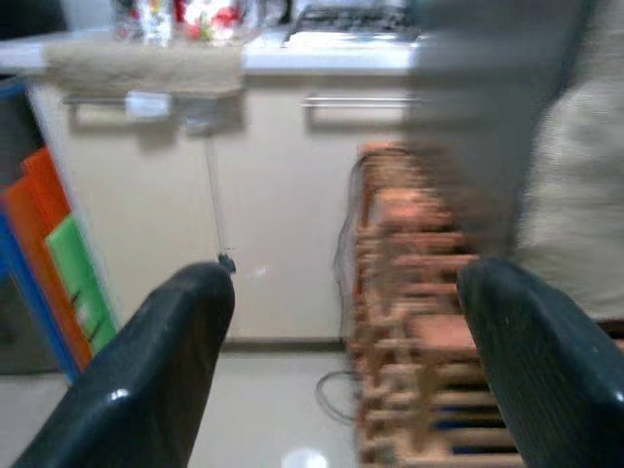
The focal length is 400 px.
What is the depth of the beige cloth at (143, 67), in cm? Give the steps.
Real size ≈ 33.8 cm
Endpoints: (48, 67), (241, 69)
Apparent size = √((241 − 48)² + (69 − 67)²) = 193 px
Distance from the camera = focal length × real size / apparent size = 400 × 33.8 / 193 = 70.1 cm
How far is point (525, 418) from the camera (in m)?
0.074
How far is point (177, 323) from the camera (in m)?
0.069
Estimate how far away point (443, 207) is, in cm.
51.6
